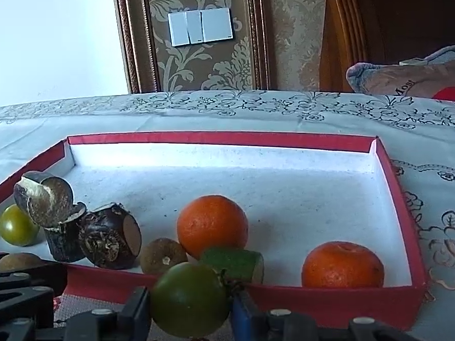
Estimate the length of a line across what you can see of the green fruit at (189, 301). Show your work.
True span ~ 2.8 cm
Edges: (189, 263), (189, 337)
Span in the image = 337 - 263 = 74 px
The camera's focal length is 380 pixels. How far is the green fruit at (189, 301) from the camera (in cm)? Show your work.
Distance from the camera = focal length * true span / span in the image = 380 * 2.8 / 74 = 14.4 cm
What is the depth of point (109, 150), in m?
0.386
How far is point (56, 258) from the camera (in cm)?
26.2
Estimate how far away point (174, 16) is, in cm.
89.3
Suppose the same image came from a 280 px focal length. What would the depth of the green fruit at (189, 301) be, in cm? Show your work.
Distance from the camera = focal length * true span / span in the image = 280 * 2.8 / 74 = 10.6 cm
